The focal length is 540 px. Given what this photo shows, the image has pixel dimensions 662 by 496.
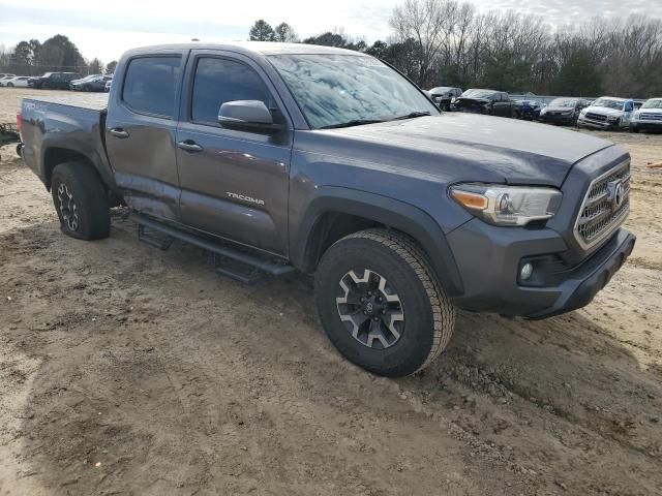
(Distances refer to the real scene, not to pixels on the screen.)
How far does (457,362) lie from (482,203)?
1227 mm

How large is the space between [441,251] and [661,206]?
21.6 feet

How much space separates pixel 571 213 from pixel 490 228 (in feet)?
1.37

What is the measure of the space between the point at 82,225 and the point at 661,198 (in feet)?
26.5

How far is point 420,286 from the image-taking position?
284 centimetres

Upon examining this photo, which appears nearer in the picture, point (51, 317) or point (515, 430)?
point (515, 430)

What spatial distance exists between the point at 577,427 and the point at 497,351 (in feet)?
2.53

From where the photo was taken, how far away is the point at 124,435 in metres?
2.68

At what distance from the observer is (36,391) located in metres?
3.02

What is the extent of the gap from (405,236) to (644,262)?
349 centimetres

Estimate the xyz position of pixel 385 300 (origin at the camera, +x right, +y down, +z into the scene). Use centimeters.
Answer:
(31, 29, 303)

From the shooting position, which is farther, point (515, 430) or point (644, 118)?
point (644, 118)

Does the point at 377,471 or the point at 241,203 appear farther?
the point at 241,203

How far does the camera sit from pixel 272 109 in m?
3.40

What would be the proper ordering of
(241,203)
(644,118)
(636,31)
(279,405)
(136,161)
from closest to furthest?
1. (279,405)
2. (241,203)
3. (136,161)
4. (644,118)
5. (636,31)

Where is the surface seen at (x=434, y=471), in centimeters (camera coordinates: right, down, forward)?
(48, 103, 248)

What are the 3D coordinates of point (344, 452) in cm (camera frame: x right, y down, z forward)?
(7, 99, 259)

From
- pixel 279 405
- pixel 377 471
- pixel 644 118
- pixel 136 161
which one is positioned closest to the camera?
pixel 377 471

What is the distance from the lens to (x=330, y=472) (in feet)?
8.08

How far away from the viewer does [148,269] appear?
4.83 meters

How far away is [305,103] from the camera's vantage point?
3432mm

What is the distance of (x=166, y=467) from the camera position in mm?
2463

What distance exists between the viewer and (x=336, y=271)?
3189 millimetres
